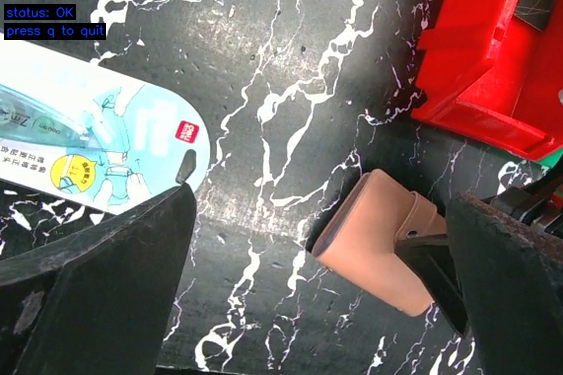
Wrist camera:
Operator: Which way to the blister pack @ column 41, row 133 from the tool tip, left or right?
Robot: left
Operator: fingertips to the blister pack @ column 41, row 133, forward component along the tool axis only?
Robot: ~0.065 meters
